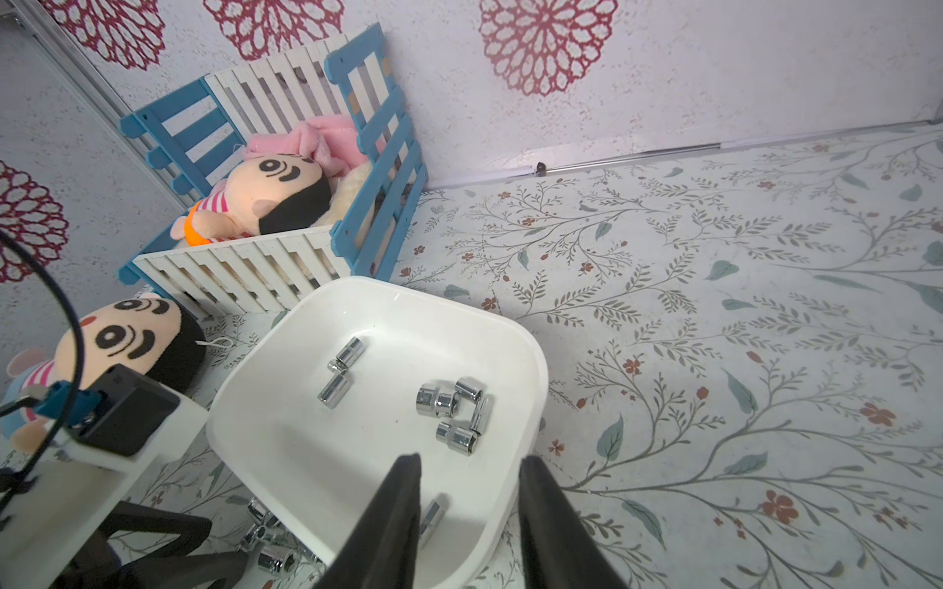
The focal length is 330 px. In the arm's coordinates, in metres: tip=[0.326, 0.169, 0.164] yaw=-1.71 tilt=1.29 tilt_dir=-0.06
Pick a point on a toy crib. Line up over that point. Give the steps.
Toy crib: at (253, 275)
Where the gripper would land: (531, 575)
Offset right in the picture: about -0.283 m
Offset up in the picture: about 0.254 m
Picture right, in the arm's axes = (cos(yaw), sin(yaw)) = (cos(-1.71), sin(-1.71)) = (-0.139, -0.990)
Picture up, in the arm's axes = (-sin(yaw), cos(yaw)) = (0.990, -0.139)
Move = offset right * picture right + offset up * picture up = -0.283 * (-0.139, -0.990) + 0.254 * (0.990, -0.139) = (0.291, 0.245) m
New position = tip + move = (0.326, 0.169) + (0.291, 0.245) = (0.617, 0.414) m
Distance to move = sqrt(0.291^2 + 0.245^2) = 0.380 m
Lined up before moving (within 0.02 m)? 0.380 >= 0.02, so no
